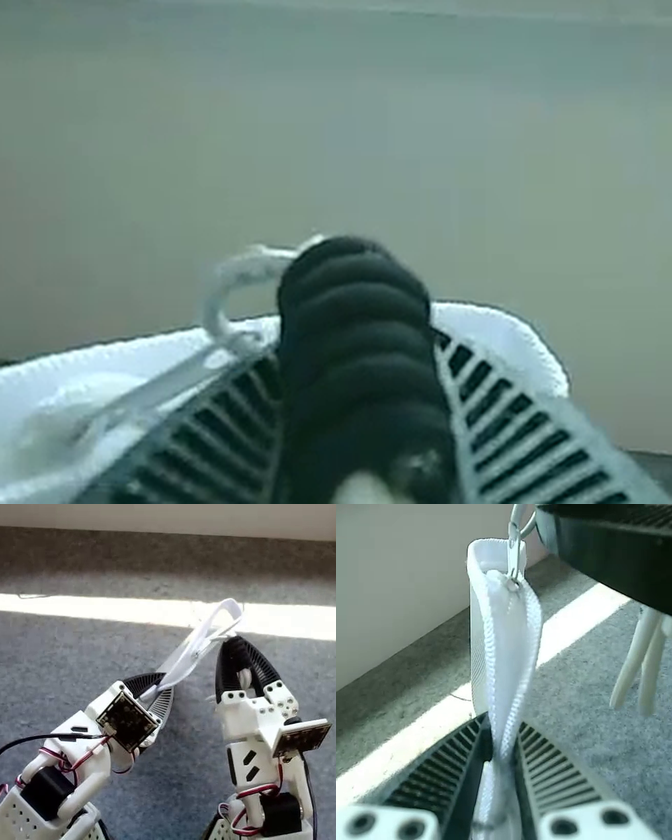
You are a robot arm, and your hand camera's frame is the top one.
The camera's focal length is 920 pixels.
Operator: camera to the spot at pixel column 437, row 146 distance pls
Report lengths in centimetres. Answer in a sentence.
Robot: From the lens, the spot at pixel column 437, row 146 is about 48 cm away.
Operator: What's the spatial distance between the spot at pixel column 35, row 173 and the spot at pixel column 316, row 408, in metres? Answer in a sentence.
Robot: The estimated distance from the spot at pixel column 316, row 408 to the spot at pixel column 35, row 173 is 0.49 m.
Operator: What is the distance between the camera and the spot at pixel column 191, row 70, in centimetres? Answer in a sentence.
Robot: The z-distance from the camera to the spot at pixel column 191, row 70 is 50 cm.
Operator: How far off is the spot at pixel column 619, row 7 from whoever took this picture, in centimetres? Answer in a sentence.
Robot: The spot at pixel column 619, row 7 has a depth from the camera of 41 cm.
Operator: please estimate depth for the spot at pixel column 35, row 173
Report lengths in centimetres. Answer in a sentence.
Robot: From the viewpoint of this photo, the spot at pixel column 35, row 173 is 56 cm away.
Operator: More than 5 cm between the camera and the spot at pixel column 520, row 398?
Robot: Yep.
